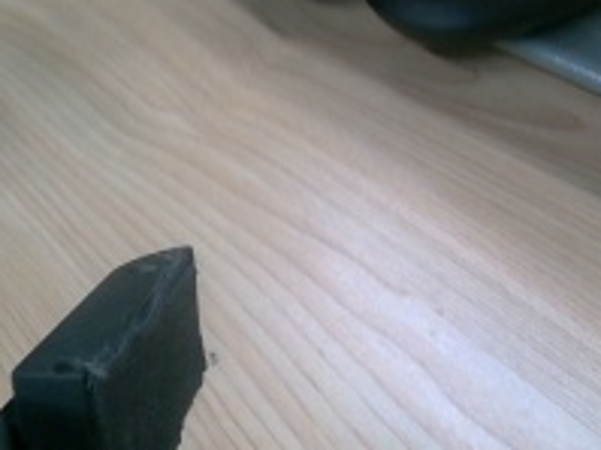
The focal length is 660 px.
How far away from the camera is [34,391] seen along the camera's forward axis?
6.8 cm

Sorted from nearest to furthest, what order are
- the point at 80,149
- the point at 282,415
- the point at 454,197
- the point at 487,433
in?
1. the point at 487,433
2. the point at 282,415
3. the point at 454,197
4. the point at 80,149

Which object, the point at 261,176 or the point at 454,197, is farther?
the point at 261,176

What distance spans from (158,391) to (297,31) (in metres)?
0.267

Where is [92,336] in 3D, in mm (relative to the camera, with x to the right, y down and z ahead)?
(-23, 12, 75)

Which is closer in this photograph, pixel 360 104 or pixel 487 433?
pixel 487 433

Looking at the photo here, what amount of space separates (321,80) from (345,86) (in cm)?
1.3

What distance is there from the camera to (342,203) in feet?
0.828

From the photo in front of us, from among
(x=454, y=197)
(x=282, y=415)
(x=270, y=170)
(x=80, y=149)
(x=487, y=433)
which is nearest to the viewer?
(x=487, y=433)

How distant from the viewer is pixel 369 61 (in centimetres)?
29.6

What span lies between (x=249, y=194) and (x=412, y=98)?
0.079 metres

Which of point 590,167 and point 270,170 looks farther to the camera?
point 270,170

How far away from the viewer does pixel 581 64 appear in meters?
0.248

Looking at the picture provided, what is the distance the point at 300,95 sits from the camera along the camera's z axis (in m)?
0.296

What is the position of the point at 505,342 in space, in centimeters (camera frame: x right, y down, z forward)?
(6.4, 3.7, 19.9)

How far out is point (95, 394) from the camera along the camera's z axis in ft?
0.223

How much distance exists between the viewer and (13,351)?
25.9 cm

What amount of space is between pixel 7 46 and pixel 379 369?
30.5 cm

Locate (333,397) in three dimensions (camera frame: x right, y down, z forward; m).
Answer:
(0.011, 0.055, 0.207)

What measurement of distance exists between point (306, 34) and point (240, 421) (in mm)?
191

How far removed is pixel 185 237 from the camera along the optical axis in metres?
0.266

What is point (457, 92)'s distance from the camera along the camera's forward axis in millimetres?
269

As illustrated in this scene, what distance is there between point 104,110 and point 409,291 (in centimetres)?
18.9
